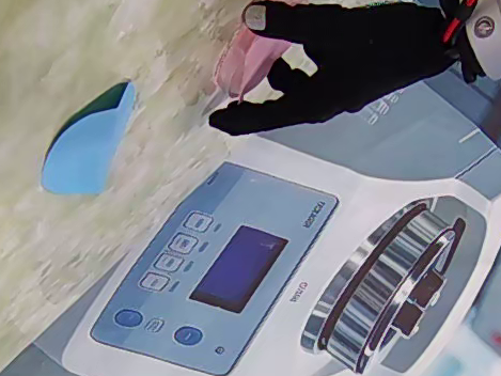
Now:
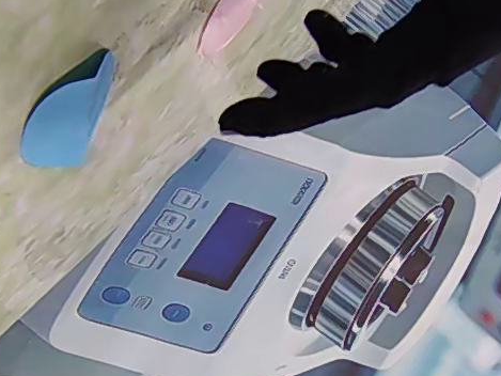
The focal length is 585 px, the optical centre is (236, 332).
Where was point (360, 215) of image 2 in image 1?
[371, 238]
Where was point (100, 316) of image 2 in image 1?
[113, 339]
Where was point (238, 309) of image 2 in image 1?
[250, 332]
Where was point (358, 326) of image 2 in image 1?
[370, 349]
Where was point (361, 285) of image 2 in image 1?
[373, 308]
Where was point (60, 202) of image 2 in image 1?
[77, 227]
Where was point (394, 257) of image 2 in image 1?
[406, 280]
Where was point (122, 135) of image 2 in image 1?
[139, 161]
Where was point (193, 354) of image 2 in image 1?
out of view
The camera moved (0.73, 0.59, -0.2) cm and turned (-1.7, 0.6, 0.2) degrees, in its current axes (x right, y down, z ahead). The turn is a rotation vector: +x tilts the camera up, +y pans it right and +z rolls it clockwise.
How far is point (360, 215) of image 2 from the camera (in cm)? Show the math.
In image 1: (371, 238)
Lens distortion: small
Without the rotation = (371, 238) rotated by (1.7, -0.6, -0.2) degrees = (365, 220)
Parallax in x = 365 - 360 = 5 px, too small to triangulate
Depth by eye ≈ 80.0 cm
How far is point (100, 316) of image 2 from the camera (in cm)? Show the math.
In image 1: (113, 339)
Lens distortion: small
Without the rotation = (113, 339) rotated by (1.7, -0.6, -0.2) degrees = (107, 322)
Parallax in x = 107 - 100 = 7 px, too small to triangulate
Depth by eye ≈ 64.5 cm
